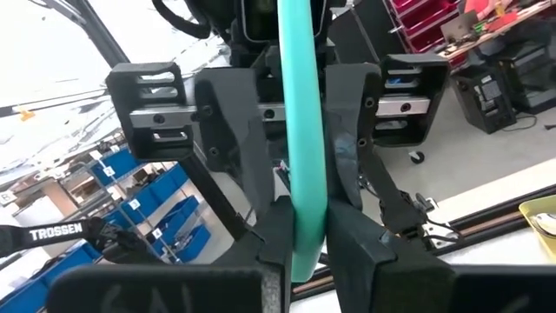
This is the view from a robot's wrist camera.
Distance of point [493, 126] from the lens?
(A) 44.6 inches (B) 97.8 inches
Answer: (B)
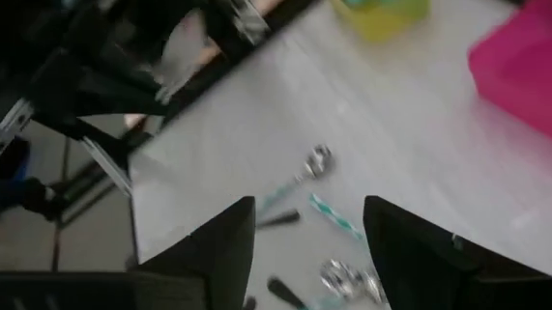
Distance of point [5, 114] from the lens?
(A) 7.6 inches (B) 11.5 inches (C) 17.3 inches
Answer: (A)
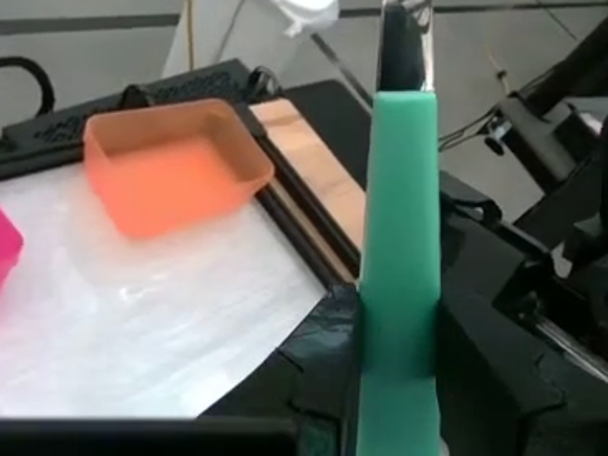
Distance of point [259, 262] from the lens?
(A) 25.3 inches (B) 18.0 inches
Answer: (A)
